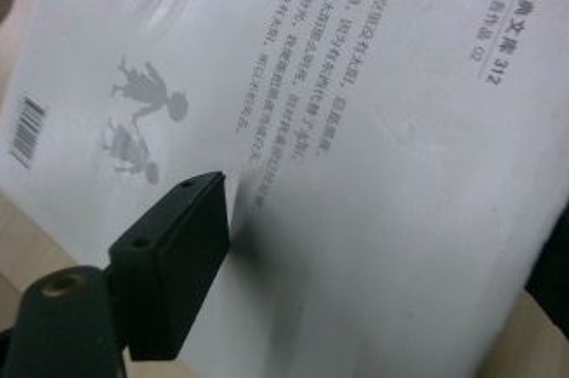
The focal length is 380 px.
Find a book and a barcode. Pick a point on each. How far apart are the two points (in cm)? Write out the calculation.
Book: pixel (391, 91), depth: about 7.7 cm
Barcode: pixel (30, 120), depth: about 14.6 cm
Offset across the image: about 12.9 cm
Depth offset = 14.6 - 7.7 = 6.9 cm
Total distance = sqrt(offset across the image^2 + depth offset^2) = sqrt(12.9^2 + 6.9^2) = 14.6 cm
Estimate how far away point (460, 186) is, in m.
0.074
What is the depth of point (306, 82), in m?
0.085
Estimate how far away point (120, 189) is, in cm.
11.2
